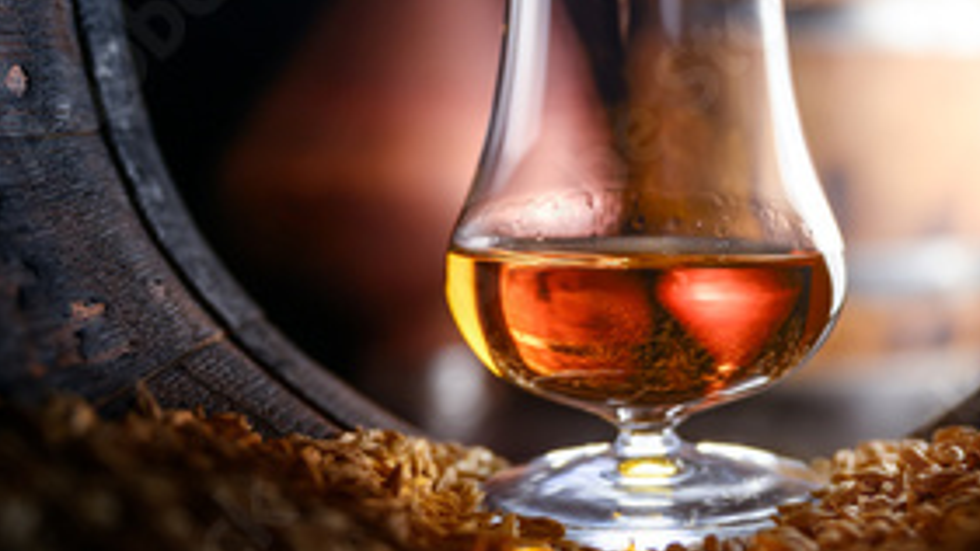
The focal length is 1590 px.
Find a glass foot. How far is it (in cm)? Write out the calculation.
Pixel: (653, 493)
Endpoints: (486, 496), (817, 486)
Size in the image = sqrt((817 - 486)**2 + (496 - 486)**2) = 331 px
Physical size ~ 5.8 cm
Distance from the camera = focal length * physical size / size in the image = 1590 * 5.8 / 331 = 27.9 cm
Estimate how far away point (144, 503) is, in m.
0.204
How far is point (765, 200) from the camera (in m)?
0.296
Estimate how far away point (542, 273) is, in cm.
26.9
